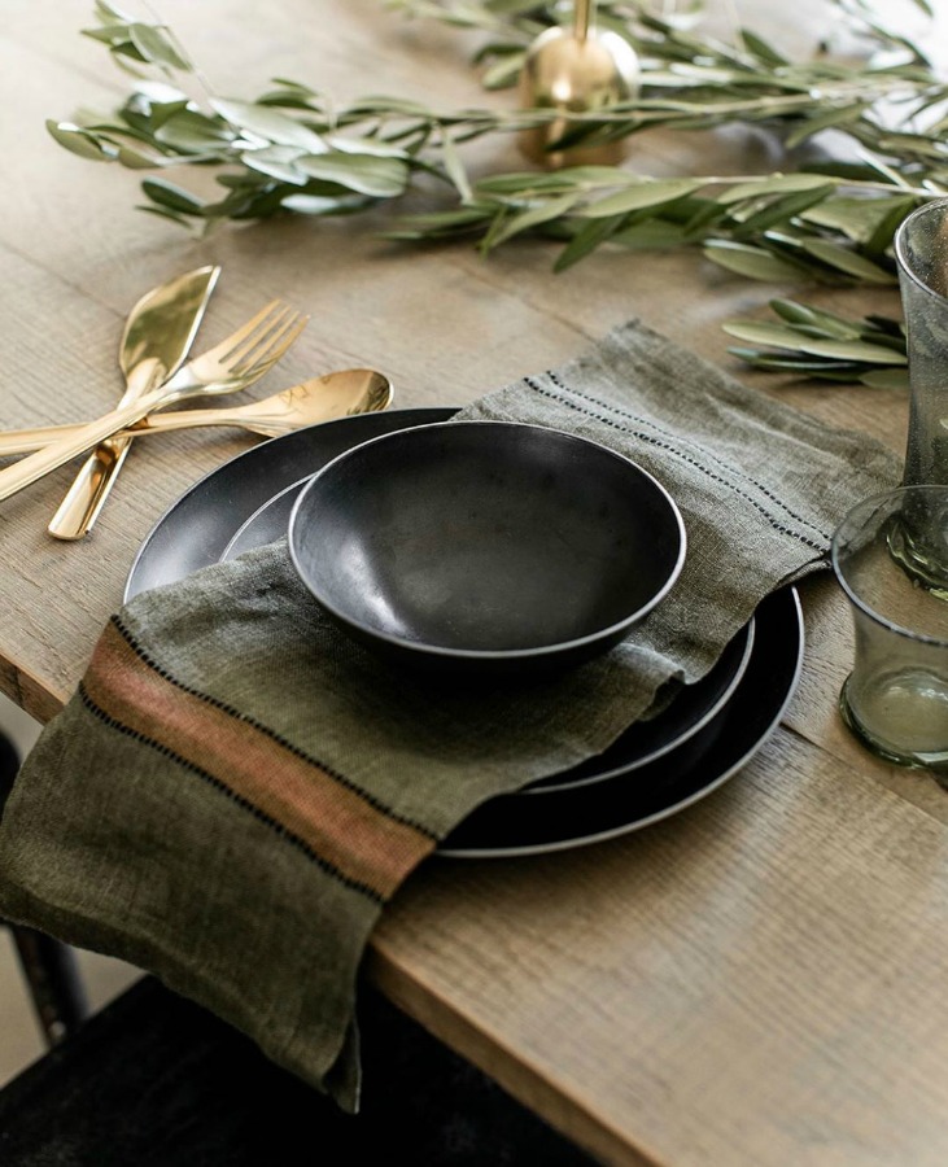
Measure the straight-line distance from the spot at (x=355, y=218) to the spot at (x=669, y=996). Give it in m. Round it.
0.59 m
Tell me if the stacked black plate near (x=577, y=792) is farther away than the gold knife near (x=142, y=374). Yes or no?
No
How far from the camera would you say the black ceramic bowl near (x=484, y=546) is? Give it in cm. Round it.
82 cm
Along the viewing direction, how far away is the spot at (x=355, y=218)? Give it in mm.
1153 mm
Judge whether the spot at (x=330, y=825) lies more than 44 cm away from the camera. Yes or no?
Yes
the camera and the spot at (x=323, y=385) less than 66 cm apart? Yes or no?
No
